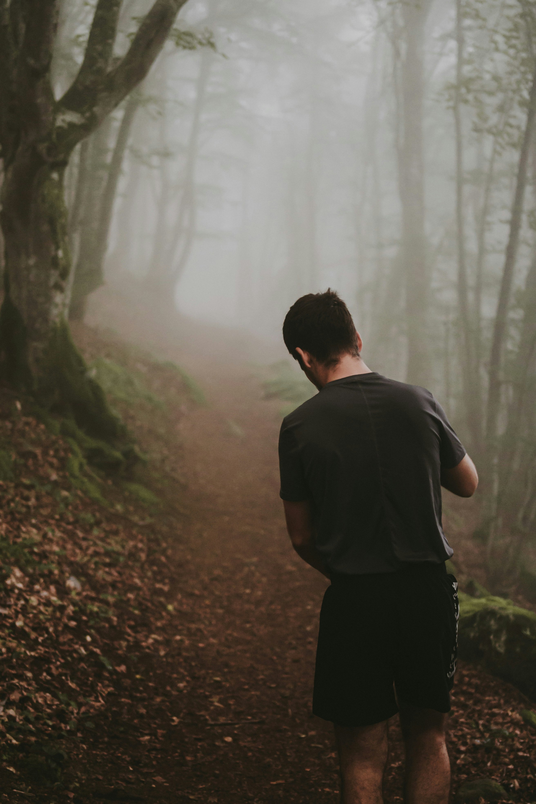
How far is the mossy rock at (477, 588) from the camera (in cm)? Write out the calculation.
Endpoints: (469, 579), (490, 595)
Real size ~ 32.2 cm
Size in the image = sqrt((490 - 469)**2 + (595 - 579)**2) = 26 px
Focal length ~ 560 px
Distance from the camera = focal length * real size / size in the image = 560 * 32.2 / 26 = 693.5 cm
